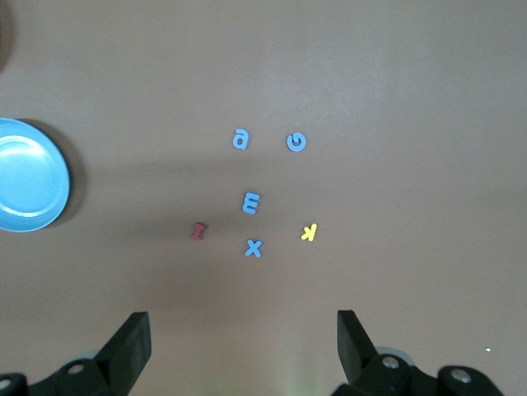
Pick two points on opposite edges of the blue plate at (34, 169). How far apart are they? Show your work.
Physical size ≈ 18.0 cm
Edges: (34, 128), (34, 229)
Size in pixels = 229 − 128 = 101 px
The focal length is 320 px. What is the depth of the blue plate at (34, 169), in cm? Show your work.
Depth = focal length × physical size / size in pixels = 320 × 18.0 / 101 = 57.0 cm
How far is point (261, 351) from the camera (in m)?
0.65
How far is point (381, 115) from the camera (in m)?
0.54
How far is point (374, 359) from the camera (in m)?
0.11
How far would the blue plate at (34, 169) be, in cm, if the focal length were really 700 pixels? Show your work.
Depth = focal length × physical size / size in pixels = 700 × 18.0 / 101 = 124.8 cm
